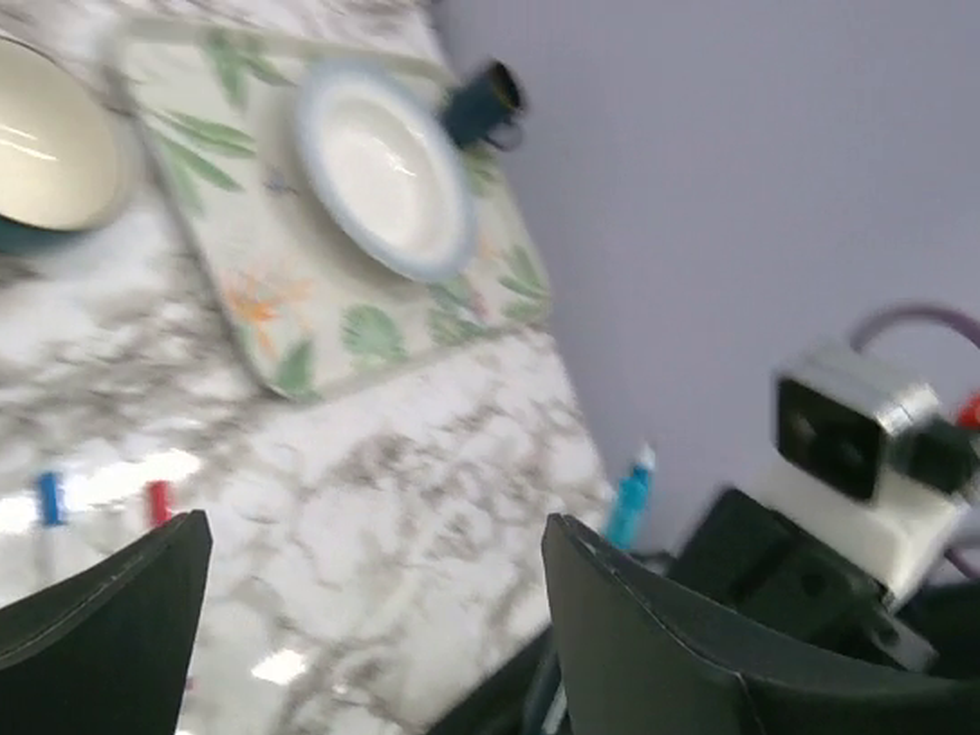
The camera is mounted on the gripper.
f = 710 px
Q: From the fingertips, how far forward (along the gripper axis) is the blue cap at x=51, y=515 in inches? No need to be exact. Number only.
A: 5
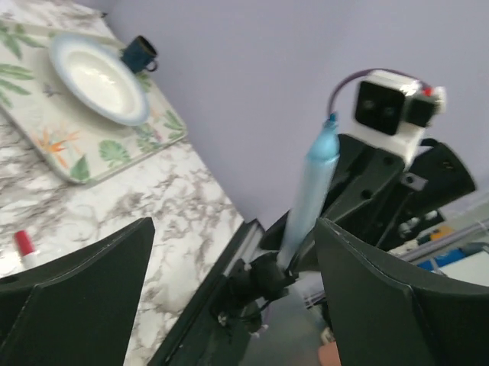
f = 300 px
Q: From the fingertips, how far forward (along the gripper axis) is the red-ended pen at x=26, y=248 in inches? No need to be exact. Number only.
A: 3
